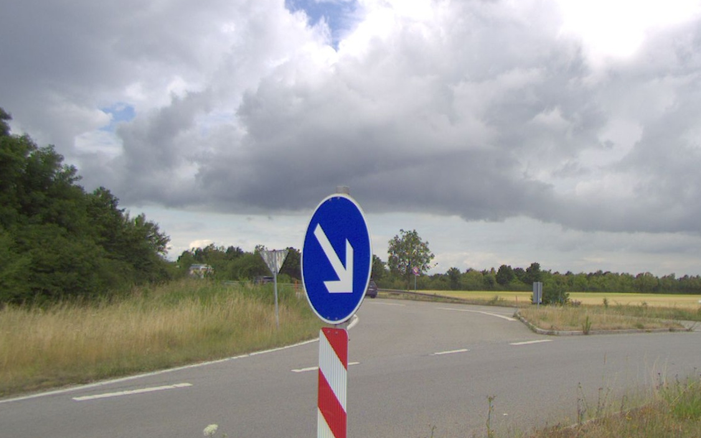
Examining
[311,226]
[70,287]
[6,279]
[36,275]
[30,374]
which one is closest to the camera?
[311,226]

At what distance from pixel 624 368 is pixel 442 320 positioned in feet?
30.4

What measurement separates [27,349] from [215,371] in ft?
13.7

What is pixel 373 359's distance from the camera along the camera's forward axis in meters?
10.5

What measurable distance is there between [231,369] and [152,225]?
109 ft

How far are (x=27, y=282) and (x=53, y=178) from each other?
6.43 meters

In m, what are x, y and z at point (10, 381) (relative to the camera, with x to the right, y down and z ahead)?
(-4.85, 2.26, 9.00)

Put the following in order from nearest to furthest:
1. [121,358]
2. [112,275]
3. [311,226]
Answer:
[311,226]
[121,358]
[112,275]

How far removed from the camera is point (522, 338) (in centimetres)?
1387

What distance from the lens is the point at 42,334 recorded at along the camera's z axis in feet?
40.4

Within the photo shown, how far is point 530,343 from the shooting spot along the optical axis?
42.2 ft

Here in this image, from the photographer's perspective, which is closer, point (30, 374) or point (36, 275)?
point (30, 374)

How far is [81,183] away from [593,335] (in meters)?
30.1

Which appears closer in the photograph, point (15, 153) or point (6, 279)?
point (6, 279)

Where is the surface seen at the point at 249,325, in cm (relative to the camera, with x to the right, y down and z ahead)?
(-246, 253, 1506)

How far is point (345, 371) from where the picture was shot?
30.4 feet

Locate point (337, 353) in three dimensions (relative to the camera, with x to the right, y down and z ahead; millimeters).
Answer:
(-222, 2408, 11328)

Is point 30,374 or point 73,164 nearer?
point 30,374

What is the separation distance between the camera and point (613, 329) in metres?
16.2

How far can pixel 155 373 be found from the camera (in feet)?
30.4

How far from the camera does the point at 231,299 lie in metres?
19.1

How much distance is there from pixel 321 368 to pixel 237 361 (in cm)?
171

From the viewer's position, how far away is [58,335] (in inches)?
462
